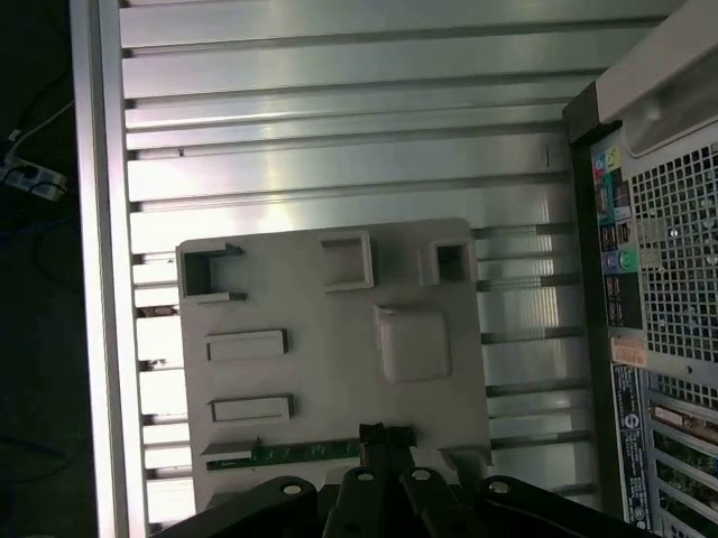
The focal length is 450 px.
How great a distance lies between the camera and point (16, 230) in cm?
115.1

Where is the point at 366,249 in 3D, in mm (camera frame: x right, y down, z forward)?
(6, -17, 290)

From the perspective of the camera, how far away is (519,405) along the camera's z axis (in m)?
0.333

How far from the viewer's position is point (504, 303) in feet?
1.102

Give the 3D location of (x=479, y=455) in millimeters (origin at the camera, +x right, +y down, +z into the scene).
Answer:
(86, 127, 311)

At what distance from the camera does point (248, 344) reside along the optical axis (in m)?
0.314

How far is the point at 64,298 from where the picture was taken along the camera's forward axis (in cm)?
114.9

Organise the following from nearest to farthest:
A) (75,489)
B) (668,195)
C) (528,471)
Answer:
1. (668,195)
2. (528,471)
3. (75,489)

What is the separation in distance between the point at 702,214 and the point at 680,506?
0.619 feet

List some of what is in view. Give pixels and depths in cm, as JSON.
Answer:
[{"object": "grey holder plate", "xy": [338, 382], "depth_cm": 32.3}]

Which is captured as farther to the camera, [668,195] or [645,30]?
[645,30]

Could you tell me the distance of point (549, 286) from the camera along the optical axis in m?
0.337

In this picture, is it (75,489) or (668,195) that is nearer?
(668,195)

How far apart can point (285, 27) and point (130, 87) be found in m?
0.128

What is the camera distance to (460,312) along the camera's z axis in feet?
1.080

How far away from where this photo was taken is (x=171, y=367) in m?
0.331

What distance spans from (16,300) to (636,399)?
4.491 ft

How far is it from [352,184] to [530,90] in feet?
0.513
